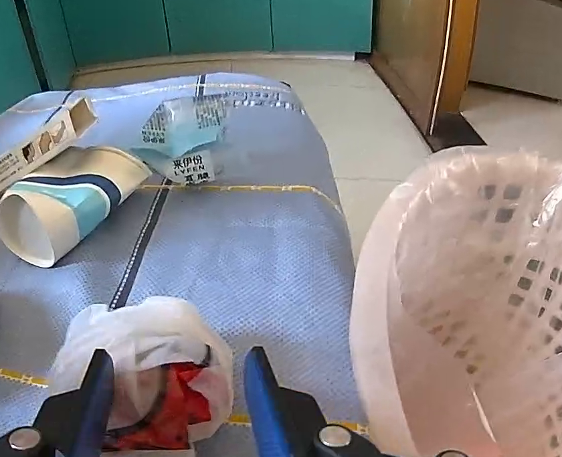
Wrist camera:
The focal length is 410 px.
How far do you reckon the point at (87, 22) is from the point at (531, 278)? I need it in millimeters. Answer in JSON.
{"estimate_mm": 1665}

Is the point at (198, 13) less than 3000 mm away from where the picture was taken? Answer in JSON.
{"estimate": true}

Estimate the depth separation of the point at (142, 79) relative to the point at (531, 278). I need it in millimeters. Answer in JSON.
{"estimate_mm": 1173}

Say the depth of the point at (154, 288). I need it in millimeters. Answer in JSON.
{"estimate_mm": 208}

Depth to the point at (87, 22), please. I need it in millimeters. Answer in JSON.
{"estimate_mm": 1359}

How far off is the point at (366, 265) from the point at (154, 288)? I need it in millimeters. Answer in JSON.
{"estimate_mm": 113}

